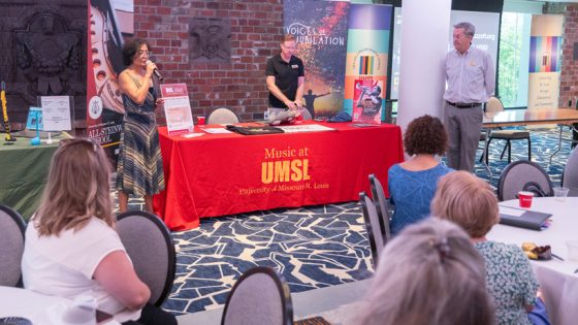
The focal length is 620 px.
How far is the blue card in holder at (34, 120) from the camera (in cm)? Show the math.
Edges: (34, 106), (34, 130)
Actual span ≈ 17.2 cm
Span in pixels = 130 - 106 = 24 px
Distance from the camera = focal length * actual span / span in pixels = 620 * 17.2 / 24 = 444.3 cm
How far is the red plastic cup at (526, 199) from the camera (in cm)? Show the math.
Edges: (525, 191), (525, 208)
Actual span ≈ 9.2 cm
Span in pixels = 208 - 191 = 17 px
Distance from the camera = focal length * actual span / span in pixels = 620 * 9.2 / 17 = 335.5 cm
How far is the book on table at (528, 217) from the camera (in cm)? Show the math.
Edges: (499, 214), (548, 222)
Actual span ≈ 23.8 cm
Span in pixels = sqrt((548 - 499)^2 + (222 - 214)^2) = 50 px
Distance from the camera = focal length * actual span / span in pixels = 620 * 23.8 / 50 = 295.1 cm
